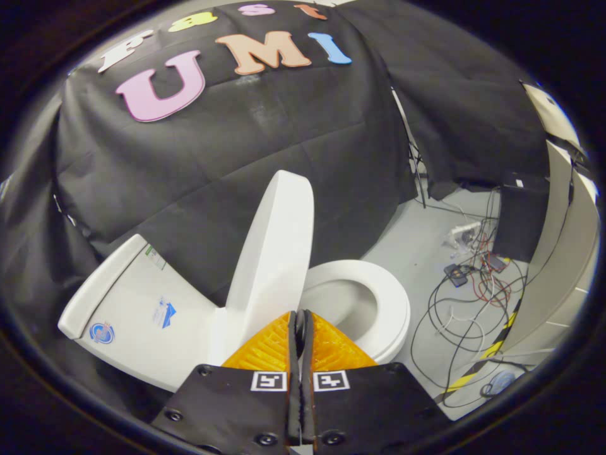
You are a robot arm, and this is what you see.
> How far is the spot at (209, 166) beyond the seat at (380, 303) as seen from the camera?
It's 0.262 m farther away.
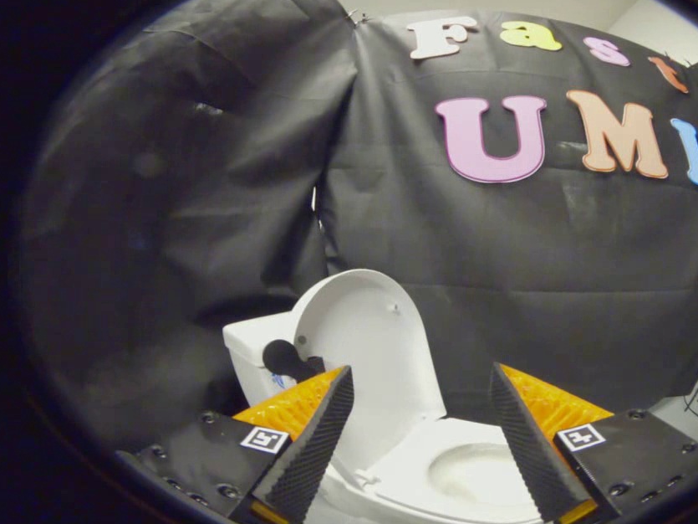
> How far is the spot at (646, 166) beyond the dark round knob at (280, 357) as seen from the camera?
It's 0.096 m farther away.
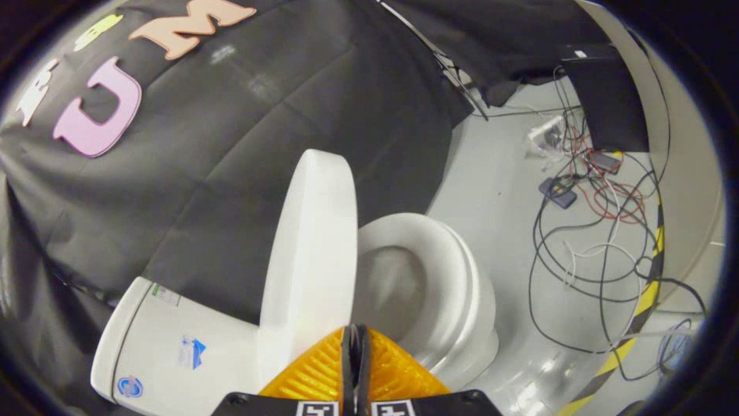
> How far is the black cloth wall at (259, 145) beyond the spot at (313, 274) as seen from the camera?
It's 0.469 m farther away.
